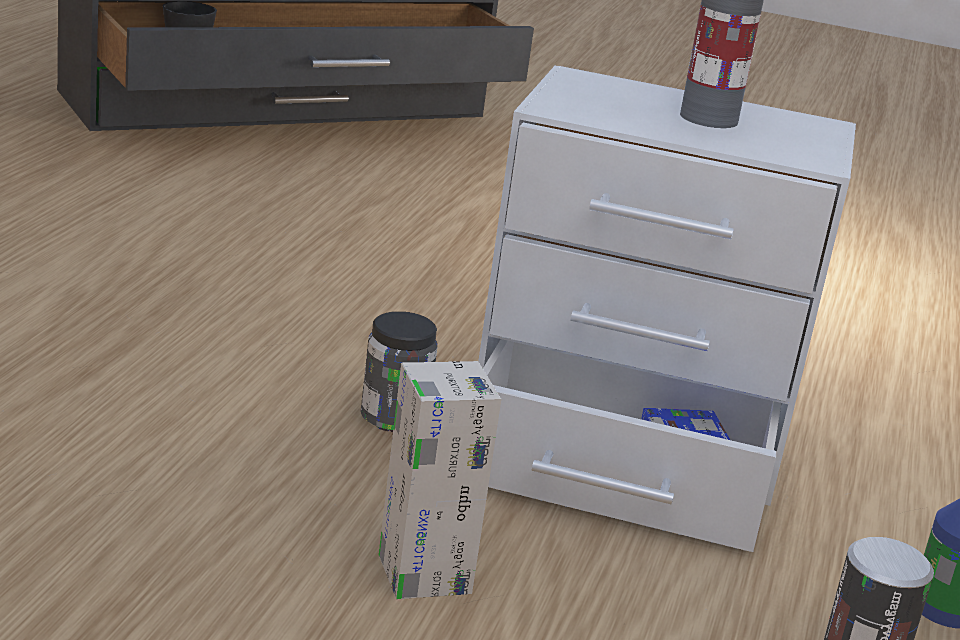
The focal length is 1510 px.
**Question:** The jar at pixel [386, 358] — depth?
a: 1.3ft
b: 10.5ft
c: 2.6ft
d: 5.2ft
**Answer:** d

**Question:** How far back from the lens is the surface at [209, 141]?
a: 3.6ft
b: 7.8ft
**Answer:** b

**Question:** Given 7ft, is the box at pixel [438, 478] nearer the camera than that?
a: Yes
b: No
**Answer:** a

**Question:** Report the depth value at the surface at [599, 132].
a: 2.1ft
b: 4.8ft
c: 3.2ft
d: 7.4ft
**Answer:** b

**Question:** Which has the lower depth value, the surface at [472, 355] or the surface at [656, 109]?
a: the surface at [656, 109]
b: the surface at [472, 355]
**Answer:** a

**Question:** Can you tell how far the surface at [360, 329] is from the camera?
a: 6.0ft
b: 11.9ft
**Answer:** a

